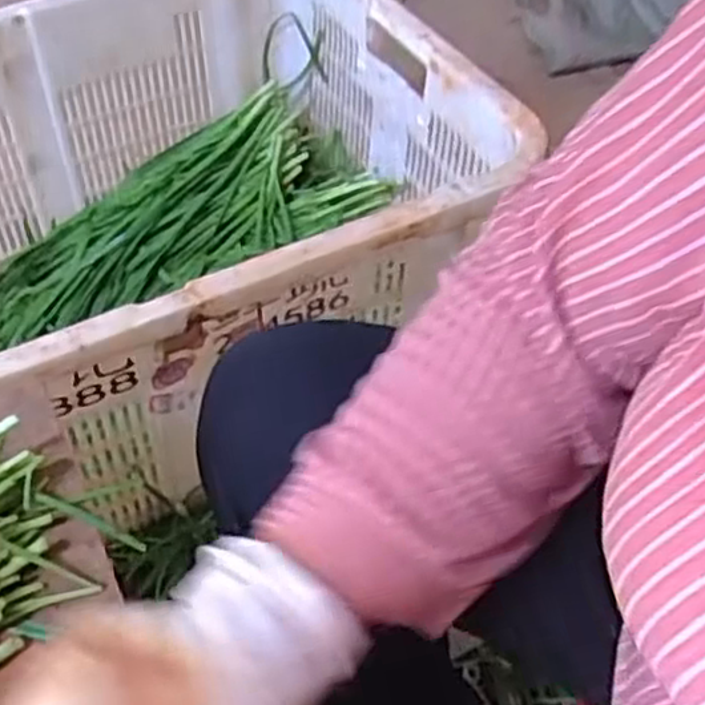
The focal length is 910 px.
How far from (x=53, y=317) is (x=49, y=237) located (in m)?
0.119

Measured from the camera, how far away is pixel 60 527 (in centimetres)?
49.8

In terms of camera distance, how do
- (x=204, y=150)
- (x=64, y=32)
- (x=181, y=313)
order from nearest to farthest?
(x=181, y=313)
(x=64, y=32)
(x=204, y=150)

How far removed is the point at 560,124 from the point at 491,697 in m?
0.891

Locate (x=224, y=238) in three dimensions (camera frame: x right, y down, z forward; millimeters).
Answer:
(-138, -122, 960)

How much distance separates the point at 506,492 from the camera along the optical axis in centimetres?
37.2

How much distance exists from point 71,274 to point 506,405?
0.726 meters

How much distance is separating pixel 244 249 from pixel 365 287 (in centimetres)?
25.8

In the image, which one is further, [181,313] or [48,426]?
[181,313]

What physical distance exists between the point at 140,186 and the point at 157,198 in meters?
0.032

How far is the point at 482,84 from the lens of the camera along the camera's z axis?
77.0cm

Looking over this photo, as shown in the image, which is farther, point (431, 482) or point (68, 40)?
point (68, 40)

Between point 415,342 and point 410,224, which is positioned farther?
point 410,224

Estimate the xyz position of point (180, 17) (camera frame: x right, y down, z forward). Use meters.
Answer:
(-0.184, -0.358, 0.945)

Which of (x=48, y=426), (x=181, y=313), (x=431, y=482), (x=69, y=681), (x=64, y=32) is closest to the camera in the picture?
(x=69, y=681)

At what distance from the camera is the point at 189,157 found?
1.004 meters

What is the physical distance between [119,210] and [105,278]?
8.4 centimetres

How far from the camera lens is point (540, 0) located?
1.460 meters

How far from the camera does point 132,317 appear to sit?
600 millimetres

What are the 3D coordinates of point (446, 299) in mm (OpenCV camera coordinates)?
(37, -22, 385)

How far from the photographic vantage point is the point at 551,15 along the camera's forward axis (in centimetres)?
142.1

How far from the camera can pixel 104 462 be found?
0.724 metres

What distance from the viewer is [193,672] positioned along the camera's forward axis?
31.2cm
